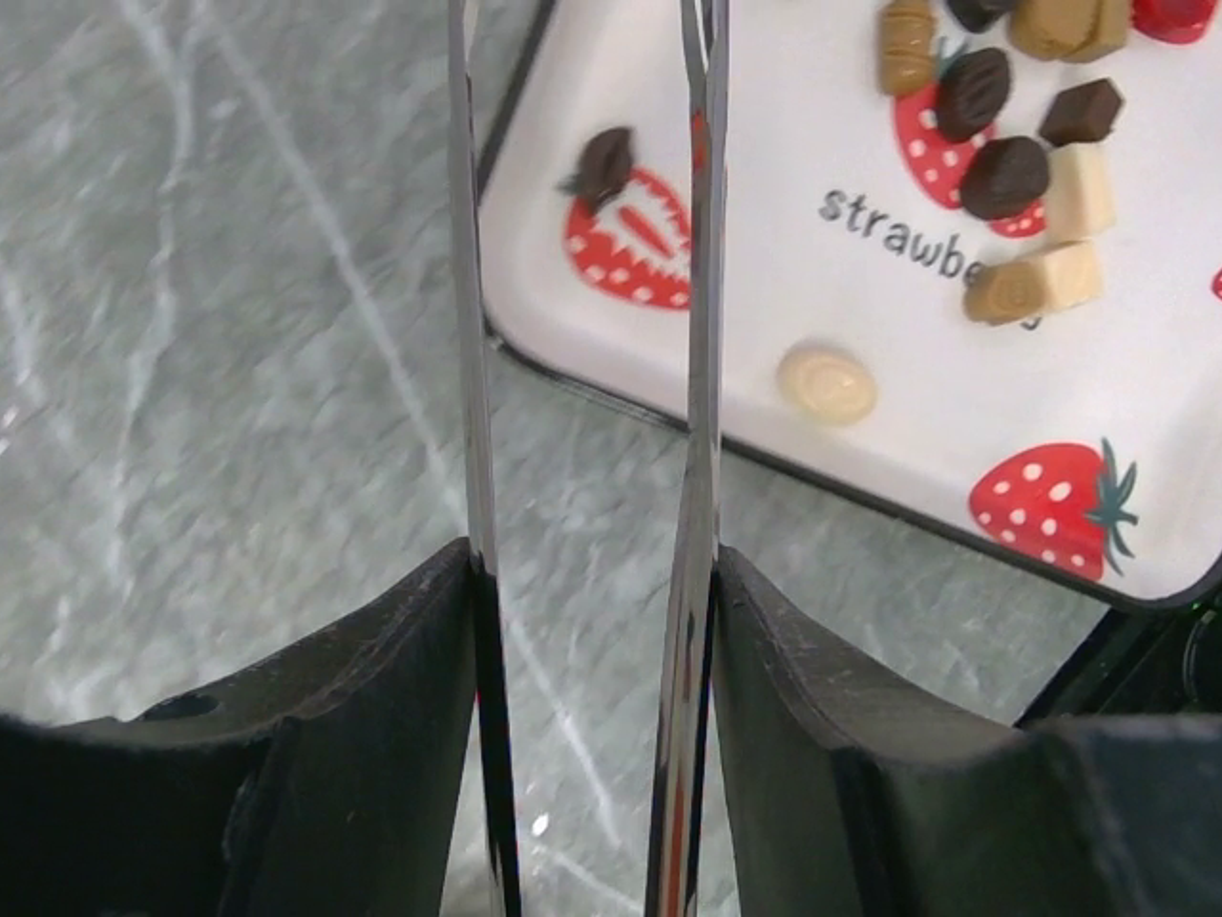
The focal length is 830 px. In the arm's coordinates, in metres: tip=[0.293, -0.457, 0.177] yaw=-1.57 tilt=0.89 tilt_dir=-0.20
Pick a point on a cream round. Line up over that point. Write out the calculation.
Cream round: at (827, 383)
Where the gripper would land: (511, 503)
Gap right in the image ≈ 0.115 m
Gap up in the image ≈ 0.046 m
Image right, in the arm's axes = (cos(yaw), sin(yaw)) = (cos(-1.57), sin(-1.57)) = (0.001, -1.000)
Image up, in the arm's axes = (-sin(yaw), cos(yaw)) = (1.000, 0.001)
Move = gap right × image right + gap up × image up = 0.115 × (0.001, -1.000) + 0.046 × (1.000, 0.001) = (0.046, -0.115) m
New position = tip + move = (0.293, -0.457) + (0.046, -0.115) = (0.339, -0.572) m
Length of the move = √(0.046² + (-0.115)²) = 0.124 m
Lined up already (within 0.02 m)? 0.124 ≥ 0.02, so no
